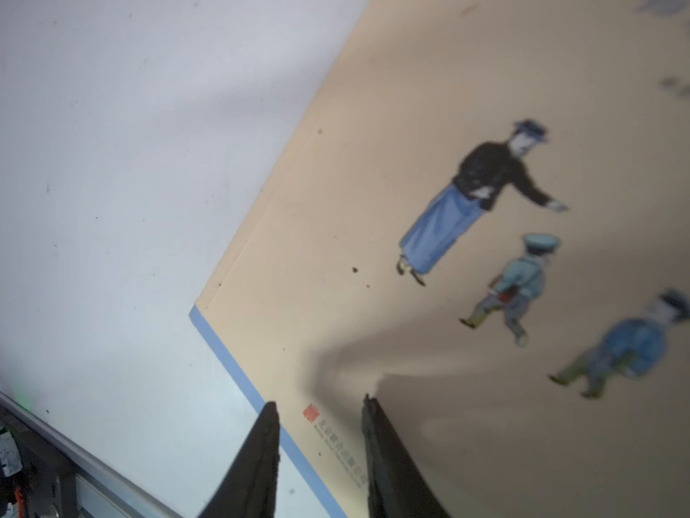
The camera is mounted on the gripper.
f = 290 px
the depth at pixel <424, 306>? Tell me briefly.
Maybe 89 mm.

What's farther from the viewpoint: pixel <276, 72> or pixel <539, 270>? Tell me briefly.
The more distant is pixel <276, 72>.

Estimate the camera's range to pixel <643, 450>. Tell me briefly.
74 mm.

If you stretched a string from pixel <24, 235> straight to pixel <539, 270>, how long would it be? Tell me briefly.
Roughly 317 mm in a straight line.

